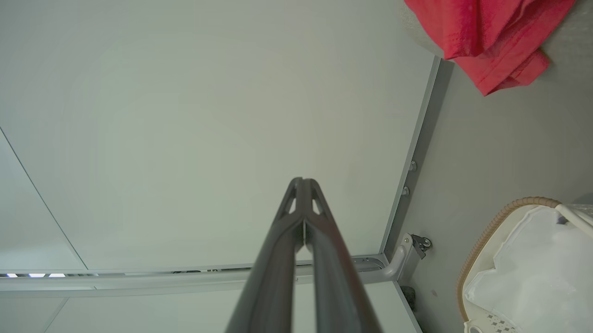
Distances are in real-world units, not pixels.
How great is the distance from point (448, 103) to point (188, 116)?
73.6 cm

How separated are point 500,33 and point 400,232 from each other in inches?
35.05

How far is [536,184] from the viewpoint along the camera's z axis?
16.55 inches

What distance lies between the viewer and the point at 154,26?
0.506 metres

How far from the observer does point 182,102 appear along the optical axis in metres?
0.590

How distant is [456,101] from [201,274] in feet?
3.302

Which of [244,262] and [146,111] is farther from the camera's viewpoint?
[244,262]

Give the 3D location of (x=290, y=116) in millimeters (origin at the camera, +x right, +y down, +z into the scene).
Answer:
(-17, -139, 643)

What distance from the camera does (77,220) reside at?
2.349 ft

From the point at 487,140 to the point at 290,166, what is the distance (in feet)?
1.690

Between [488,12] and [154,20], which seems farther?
[154,20]

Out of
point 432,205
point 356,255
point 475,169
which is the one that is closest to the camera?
point 475,169

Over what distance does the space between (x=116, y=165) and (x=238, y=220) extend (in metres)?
0.402

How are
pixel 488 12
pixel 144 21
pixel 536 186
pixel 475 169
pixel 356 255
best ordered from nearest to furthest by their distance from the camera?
pixel 488 12 < pixel 536 186 < pixel 144 21 < pixel 475 169 < pixel 356 255

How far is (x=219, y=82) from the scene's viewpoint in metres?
0.581

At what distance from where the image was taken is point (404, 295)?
0.822m

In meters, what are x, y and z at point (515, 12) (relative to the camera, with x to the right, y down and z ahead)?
(0.139, -0.098, 0.135)

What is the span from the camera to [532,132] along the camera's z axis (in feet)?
1.398

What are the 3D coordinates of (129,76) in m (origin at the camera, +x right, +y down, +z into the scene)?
(-0.410, -0.220, 0.543)

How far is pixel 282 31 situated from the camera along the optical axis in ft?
1.779

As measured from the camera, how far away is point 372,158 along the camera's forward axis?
72.9cm

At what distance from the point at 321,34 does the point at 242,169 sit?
1.424 ft

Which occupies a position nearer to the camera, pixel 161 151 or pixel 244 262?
pixel 161 151
